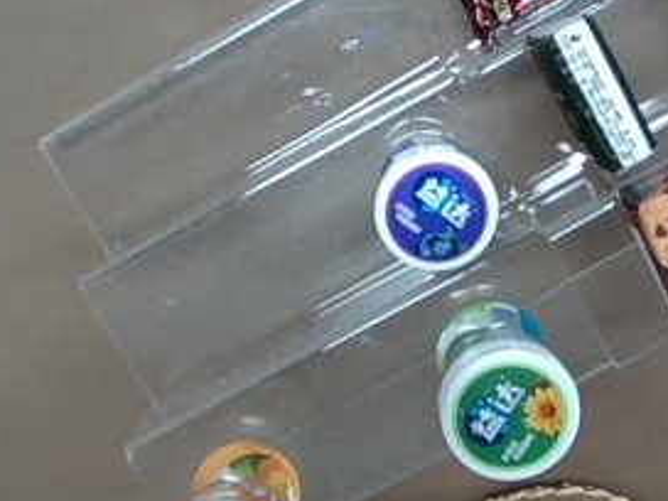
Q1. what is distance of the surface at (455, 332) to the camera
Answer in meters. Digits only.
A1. 0.434

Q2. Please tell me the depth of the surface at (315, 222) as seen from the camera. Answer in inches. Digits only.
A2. 22.9

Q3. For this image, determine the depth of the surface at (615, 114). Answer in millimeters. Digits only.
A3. 432

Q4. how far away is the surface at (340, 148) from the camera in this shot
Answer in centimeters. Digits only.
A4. 56.6

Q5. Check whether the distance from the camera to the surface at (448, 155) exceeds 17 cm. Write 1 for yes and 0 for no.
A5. 1

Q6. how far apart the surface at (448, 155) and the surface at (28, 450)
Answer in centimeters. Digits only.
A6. 38.2

